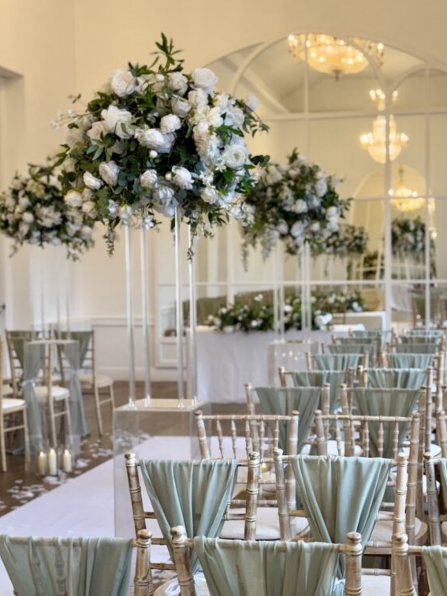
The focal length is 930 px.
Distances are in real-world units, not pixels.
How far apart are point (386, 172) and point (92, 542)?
1127cm

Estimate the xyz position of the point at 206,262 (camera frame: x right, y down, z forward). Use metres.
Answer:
(-0.25, -0.52, 13.40)

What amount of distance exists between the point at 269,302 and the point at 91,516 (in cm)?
756

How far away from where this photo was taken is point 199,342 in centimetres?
1071

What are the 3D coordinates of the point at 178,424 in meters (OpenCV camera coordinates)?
(-0.23, 0.64, 4.67)

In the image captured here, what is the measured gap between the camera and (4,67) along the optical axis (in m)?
11.8

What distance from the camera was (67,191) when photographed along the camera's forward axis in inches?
186

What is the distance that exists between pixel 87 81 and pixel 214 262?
10.8 ft

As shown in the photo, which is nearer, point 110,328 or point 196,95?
point 196,95

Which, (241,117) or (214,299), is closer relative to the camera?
(241,117)

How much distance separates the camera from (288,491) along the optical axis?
338 centimetres

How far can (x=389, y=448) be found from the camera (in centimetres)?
426

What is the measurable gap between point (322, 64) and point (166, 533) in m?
10.8

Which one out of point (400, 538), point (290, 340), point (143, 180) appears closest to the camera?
point (400, 538)

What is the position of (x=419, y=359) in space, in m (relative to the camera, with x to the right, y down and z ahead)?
(1.32, 0.42, 6.24)

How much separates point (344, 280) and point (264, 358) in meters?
3.01

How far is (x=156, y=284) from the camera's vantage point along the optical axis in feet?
44.9

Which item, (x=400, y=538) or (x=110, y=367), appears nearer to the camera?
(x=400, y=538)

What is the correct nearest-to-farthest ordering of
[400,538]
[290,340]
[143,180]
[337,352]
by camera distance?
[400,538], [143,180], [337,352], [290,340]

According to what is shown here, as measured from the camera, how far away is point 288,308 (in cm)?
1051

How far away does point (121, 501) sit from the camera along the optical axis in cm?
453

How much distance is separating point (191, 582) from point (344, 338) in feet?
20.0

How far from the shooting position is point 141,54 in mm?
13646
